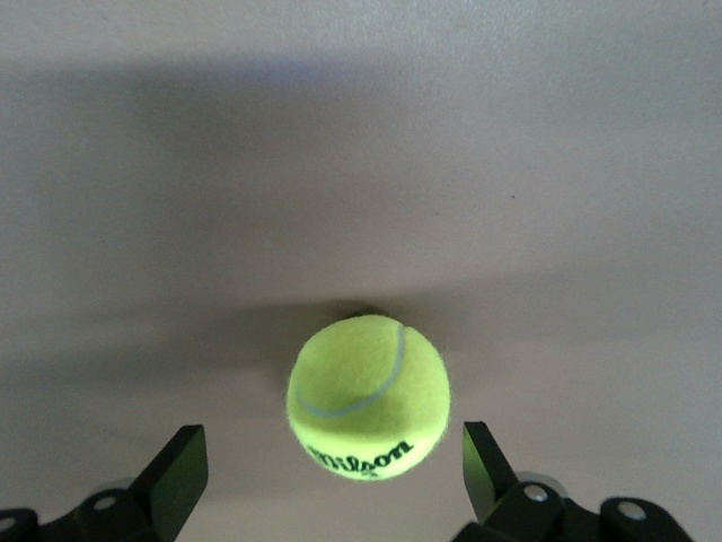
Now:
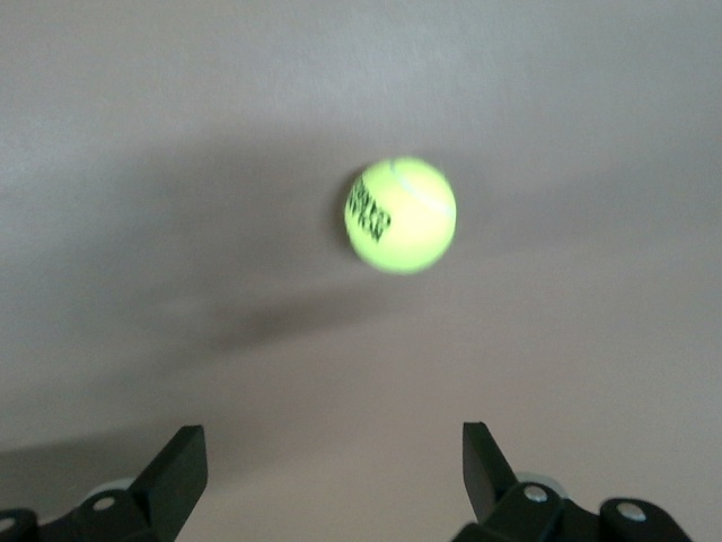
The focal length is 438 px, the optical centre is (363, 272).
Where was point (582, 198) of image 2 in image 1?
out of view
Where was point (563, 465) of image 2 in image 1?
[591, 408]
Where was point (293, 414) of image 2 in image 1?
[146, 236]
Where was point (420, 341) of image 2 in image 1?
[407, 125]
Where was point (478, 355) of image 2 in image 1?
[511, 180]
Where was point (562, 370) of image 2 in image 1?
[646, 244]
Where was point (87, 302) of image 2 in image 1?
out of view
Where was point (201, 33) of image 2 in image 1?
out of view
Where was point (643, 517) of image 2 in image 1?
on the gripper
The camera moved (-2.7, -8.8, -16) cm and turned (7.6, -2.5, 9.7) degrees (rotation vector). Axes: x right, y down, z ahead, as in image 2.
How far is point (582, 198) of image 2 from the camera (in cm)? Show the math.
In image 1: out of view, so can't triangulate
Depth ≈ 30.4 cm
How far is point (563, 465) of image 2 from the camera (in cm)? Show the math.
In image 1: (591, 408)
Lens distortion: small
Corrected for the turn = (591, 408) rotated by (-7.6, 2.5, -9.7) degrees = (654, 433)
Parallax in x = 654 − 563 = 91 px
Pixels from centre = 654 − 363 = 291 px
Depth = (focal length × move right − pixels from centre × move ahead) / parallax = (438 × (-2.7) − 291 × (-16)) / 91 = (-1182.6 − (-4656)) / 91 = 3473.4 / 91 = 38.2 cm
